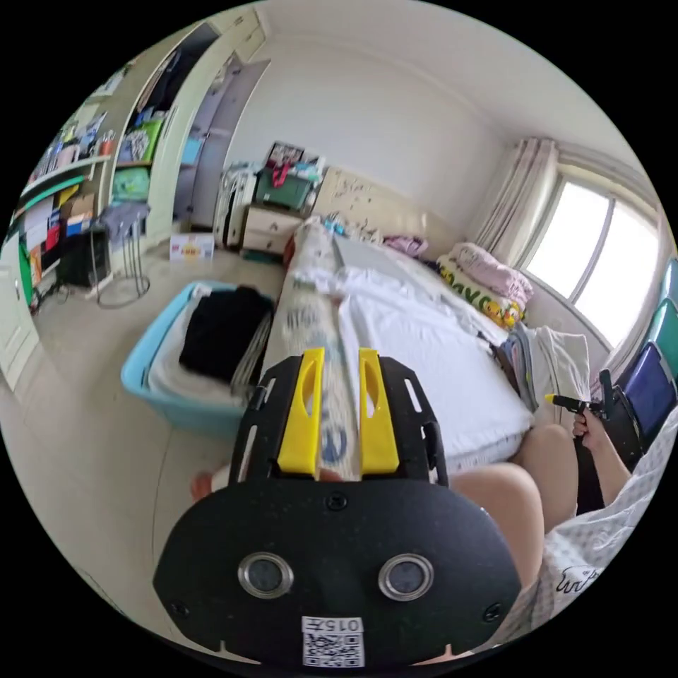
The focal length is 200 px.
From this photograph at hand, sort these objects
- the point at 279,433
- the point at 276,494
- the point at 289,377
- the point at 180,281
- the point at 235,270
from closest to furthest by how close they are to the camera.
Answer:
1. the point at 276,494
2. the point at 279,433
3. the point at 289,377
4. the point at 180,281
5. the point at 235,270

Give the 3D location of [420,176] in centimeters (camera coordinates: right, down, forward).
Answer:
(97.9, -211.4, 181.8)

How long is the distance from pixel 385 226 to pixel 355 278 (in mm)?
2031

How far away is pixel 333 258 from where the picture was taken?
91.3 cm

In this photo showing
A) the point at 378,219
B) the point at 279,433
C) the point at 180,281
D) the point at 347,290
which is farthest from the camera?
the point at 378,219

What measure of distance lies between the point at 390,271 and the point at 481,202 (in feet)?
8.629

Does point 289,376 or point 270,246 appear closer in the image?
point 289,376

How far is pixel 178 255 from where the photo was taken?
1285 millimetres

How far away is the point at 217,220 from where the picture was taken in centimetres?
149.2

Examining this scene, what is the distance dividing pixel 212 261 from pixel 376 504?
2057 mm

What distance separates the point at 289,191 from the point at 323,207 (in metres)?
0.482

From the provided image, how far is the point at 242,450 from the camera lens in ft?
0.209

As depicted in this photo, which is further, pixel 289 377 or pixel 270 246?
pixel 270 246

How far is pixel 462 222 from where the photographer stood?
7.351 ft

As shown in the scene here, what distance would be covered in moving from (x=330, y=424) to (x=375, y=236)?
209.1cm

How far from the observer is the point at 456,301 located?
1.014 metres

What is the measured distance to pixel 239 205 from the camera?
146.8cm

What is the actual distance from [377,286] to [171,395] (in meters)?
0.740

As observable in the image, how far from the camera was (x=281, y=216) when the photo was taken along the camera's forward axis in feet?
5.080

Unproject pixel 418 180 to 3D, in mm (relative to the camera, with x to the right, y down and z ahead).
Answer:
(955, -2067, 1859)

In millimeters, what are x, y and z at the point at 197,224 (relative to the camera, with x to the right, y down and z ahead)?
(-1783, -1491, 1769)

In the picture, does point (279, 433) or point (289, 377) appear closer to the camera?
point (279, 433)

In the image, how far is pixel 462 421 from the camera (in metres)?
0.318
